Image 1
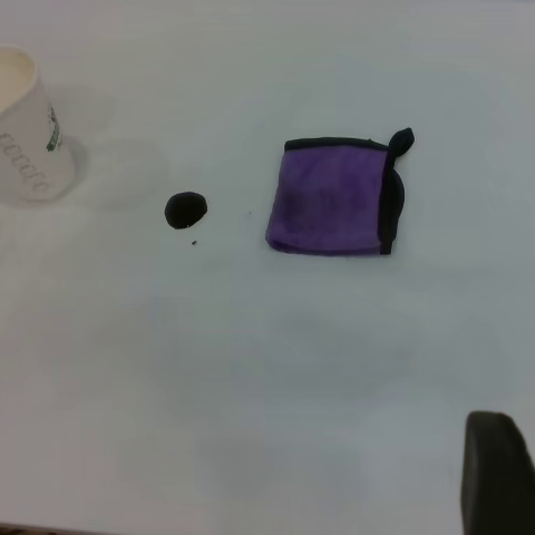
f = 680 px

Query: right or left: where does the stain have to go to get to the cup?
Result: left
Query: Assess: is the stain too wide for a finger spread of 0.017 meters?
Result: yes
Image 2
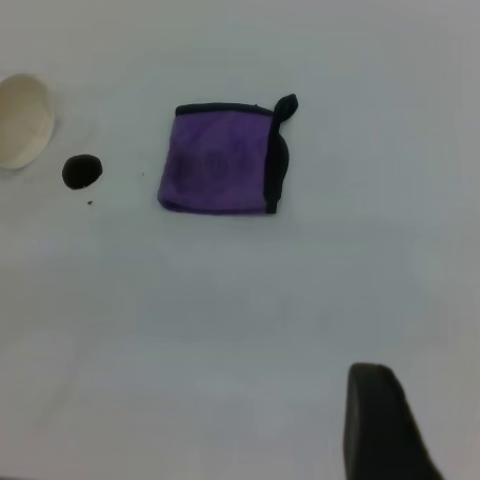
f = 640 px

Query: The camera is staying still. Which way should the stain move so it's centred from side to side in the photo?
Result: right
